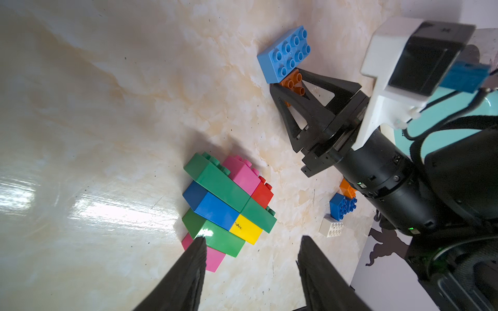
<question>Which is smaller in real life, the blue brick seen at 284,54 or the pink brick seen at 242,175?</question>
<answer>The pink brick</answer>
<question>In the camera's frame, what displacement brings the pink brick seen at 242,175 to where the blue brick seen at 284,54 is? Give left/right, up/down and forward/back.</question>
<answer>Right 4.3 cm, then up 11.9 cm, then forward 1.8 cm</answer>
